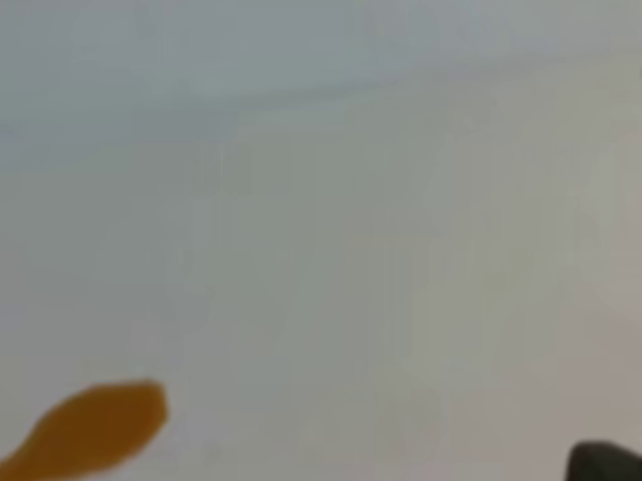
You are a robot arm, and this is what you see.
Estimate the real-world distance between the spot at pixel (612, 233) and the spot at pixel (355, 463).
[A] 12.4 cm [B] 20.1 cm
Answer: B
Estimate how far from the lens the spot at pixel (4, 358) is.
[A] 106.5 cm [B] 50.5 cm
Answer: B
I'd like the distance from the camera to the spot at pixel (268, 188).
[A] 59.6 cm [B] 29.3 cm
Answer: A
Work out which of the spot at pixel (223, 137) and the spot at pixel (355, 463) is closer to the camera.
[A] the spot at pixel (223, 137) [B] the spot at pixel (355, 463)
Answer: B
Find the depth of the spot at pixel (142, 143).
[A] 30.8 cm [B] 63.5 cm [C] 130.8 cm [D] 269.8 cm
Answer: B
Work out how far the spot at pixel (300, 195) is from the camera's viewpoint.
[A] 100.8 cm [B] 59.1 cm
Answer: B
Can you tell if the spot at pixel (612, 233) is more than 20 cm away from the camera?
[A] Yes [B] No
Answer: A
